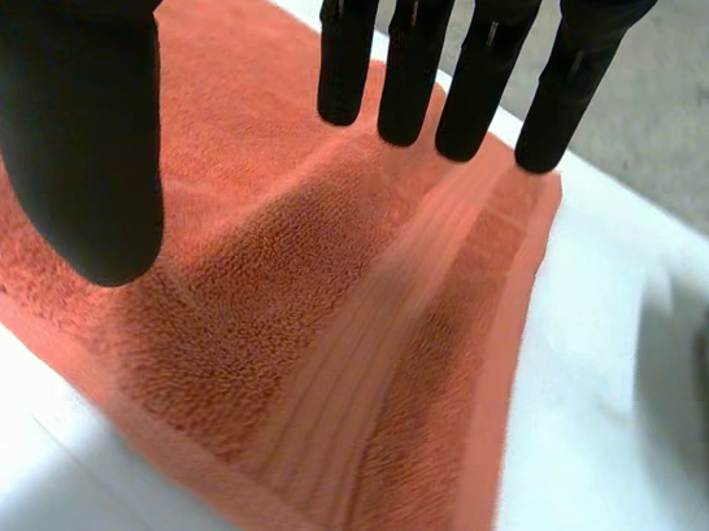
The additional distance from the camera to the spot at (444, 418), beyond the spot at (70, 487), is 1.9 inches.
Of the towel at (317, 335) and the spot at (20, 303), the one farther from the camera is the towel at (317, 335).
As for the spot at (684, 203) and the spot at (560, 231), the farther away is the spot at (684, 203).
